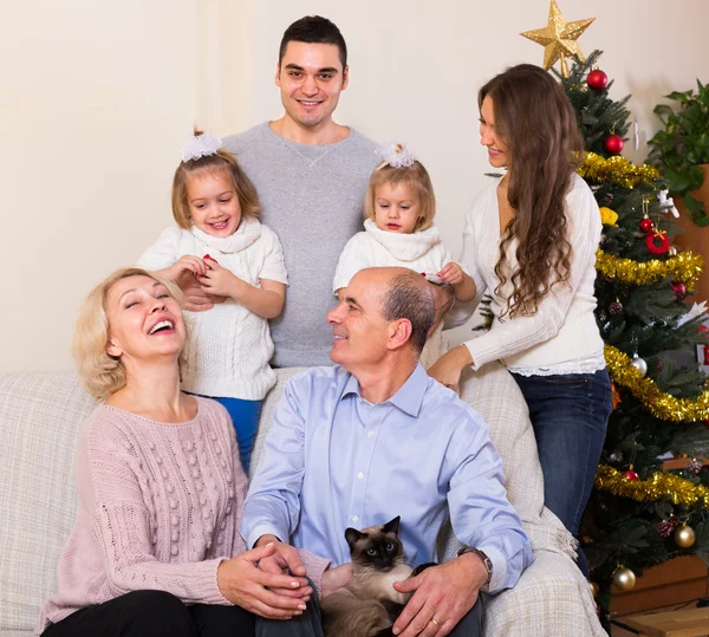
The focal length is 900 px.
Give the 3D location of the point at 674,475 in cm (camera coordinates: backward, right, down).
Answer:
(-343, 121, 60)

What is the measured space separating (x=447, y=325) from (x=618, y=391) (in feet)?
3.56

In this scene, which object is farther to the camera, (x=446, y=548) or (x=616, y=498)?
(x=616, y=498)

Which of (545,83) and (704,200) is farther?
(704,200)

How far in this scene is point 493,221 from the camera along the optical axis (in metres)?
2.64

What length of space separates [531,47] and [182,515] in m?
3.15

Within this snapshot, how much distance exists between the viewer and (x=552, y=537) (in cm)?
215

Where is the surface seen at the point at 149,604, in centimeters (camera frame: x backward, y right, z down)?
(-170, -39, 54)

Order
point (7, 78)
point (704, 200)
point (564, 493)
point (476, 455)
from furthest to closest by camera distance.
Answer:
point (704, 200) → point (7, 78) → point (564, 493) → point (476, 455)

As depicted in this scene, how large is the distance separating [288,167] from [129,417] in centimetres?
106

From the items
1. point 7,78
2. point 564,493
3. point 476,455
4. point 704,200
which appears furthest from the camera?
point 704,200

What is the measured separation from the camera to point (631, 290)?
346 centimetres

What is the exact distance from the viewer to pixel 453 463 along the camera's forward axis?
205 centimetres

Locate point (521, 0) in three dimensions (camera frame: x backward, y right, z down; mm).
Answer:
(-4340, 805, -1530)

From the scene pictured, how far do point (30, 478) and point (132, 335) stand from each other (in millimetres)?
484

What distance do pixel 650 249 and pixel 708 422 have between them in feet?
2.44

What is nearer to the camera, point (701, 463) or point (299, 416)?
point (299, 416)

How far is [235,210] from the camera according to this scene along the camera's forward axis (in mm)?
2516

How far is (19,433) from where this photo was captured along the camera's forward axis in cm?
227

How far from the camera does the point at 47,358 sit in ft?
11.0

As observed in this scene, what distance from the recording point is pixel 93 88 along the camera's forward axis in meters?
3.36

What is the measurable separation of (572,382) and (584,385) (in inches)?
1.3

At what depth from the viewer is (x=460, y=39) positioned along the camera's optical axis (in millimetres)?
4180
